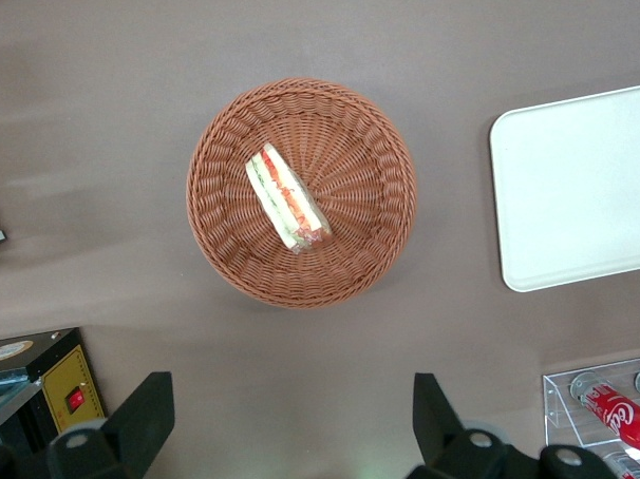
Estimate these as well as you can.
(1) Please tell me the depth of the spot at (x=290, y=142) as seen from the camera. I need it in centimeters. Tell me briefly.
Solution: From where the picture was taken, the spot at (x=290, y=142) is about 54.7 cm away.
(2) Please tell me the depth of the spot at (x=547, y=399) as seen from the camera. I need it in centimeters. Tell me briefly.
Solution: From where the picture was taken, the spot at (x=547, y=399) is about 65.0 cm away.
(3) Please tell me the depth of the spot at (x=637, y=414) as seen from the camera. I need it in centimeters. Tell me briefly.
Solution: From where the picture was taken, the spot at (x=637, y=414) is about 53.9 cm away.
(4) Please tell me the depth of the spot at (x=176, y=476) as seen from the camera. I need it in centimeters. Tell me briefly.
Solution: From where the picture was taken, the spot at (x=176, y=476) is about 66.8 cm away.
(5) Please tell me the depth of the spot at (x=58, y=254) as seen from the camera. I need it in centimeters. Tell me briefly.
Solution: From where the picture was taken, the spot at (x=58, y=254) is about 58.4 cm away.
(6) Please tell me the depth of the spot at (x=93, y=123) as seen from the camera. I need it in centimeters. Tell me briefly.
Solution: From where the picture was taken, the spot at (x=93, y=123) is about 54.8 cm away.
